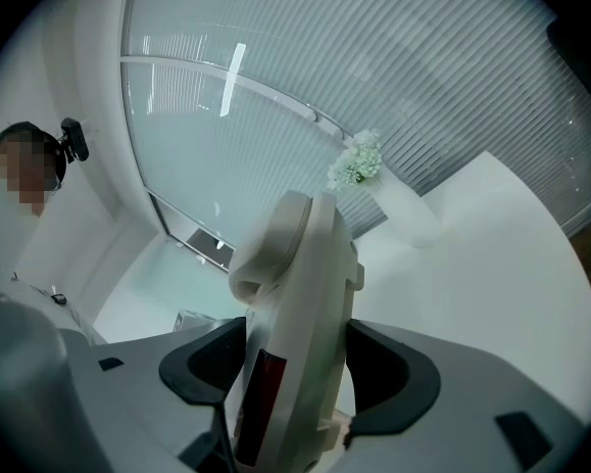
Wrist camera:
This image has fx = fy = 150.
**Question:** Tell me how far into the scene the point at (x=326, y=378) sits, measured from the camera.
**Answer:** Roughly 72 mm

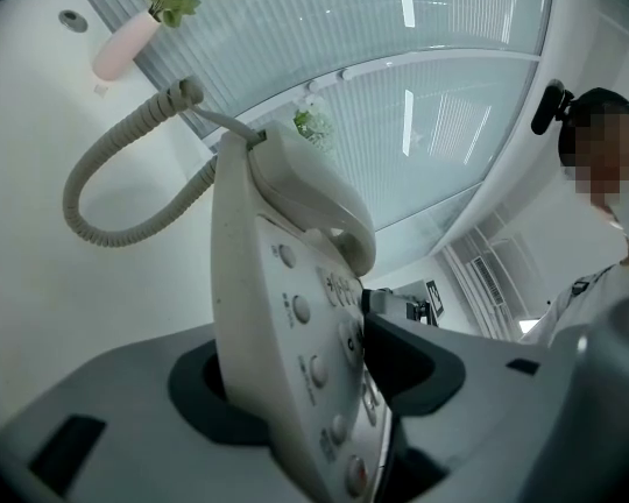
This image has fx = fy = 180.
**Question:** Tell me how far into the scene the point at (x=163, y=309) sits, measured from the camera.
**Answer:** Roughly 176 mm

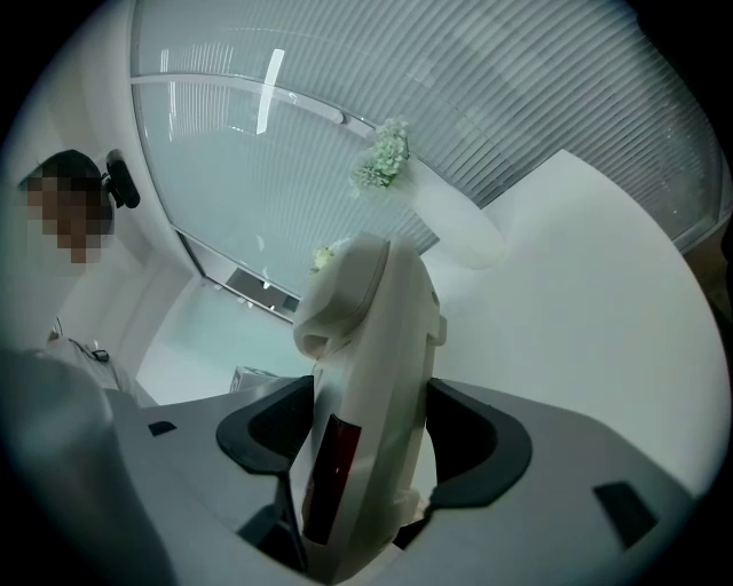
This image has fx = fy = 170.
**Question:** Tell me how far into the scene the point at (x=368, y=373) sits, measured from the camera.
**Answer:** Roughly 74 mm

